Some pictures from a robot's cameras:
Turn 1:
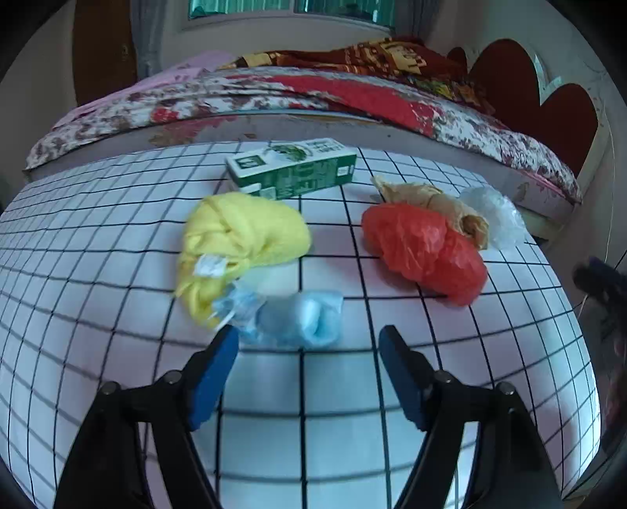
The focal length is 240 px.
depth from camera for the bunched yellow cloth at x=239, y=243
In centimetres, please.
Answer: About 13.9 cm from the camera.
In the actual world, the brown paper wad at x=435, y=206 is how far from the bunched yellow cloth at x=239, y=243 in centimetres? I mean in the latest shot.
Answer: Around 14.4 cm, point to point.
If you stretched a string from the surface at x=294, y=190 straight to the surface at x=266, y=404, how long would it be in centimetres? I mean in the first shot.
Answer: About 19.2 cm, straight-line.
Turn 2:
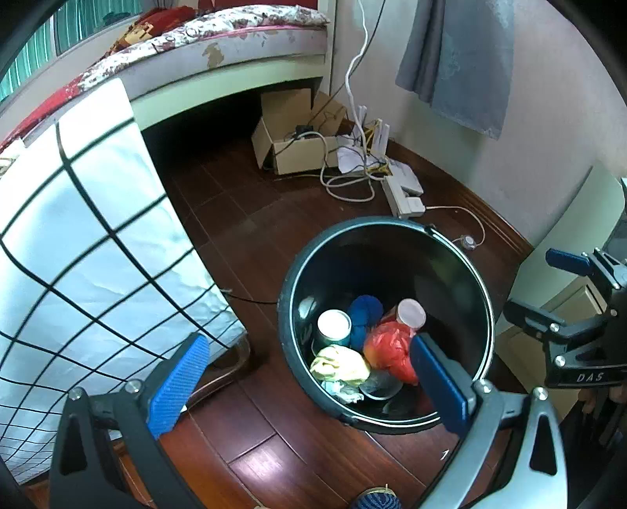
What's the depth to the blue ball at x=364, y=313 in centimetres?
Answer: 38.1 cm from the camera.
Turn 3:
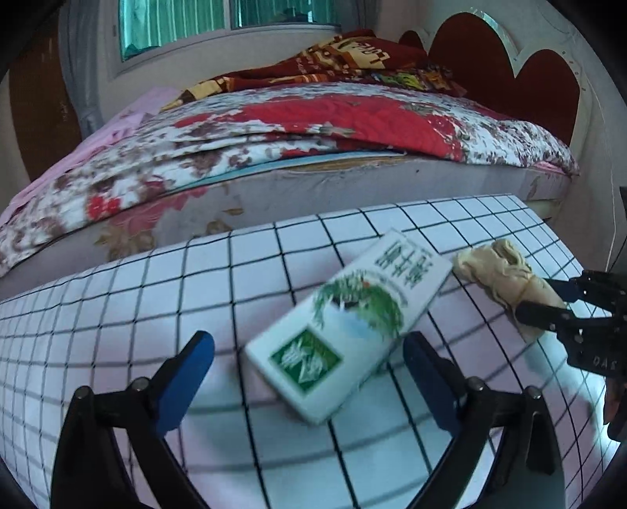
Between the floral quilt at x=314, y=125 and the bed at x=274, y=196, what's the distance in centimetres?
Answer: Close to 10.0 cm.
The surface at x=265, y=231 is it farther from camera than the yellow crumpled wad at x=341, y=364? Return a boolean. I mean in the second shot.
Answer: True
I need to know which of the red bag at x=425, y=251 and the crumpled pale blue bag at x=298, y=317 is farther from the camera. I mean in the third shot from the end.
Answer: The red bag is deeper.
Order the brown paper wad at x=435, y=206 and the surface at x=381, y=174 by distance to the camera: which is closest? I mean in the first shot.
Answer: The brown paper wad at x=435, y=206 is nearer the lens.
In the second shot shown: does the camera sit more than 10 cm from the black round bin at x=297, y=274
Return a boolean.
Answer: True
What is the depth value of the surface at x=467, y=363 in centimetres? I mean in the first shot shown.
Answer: Approximately 13.0 cm.
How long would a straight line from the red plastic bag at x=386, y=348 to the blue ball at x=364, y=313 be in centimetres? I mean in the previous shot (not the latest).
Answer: Looks like 8.1 cm.
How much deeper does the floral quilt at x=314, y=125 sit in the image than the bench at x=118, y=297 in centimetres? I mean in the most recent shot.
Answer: The gap is 7.2 cm.
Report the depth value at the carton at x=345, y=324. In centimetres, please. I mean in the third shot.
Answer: The carton at x=345, y=324 sits about 11.7 cm away.
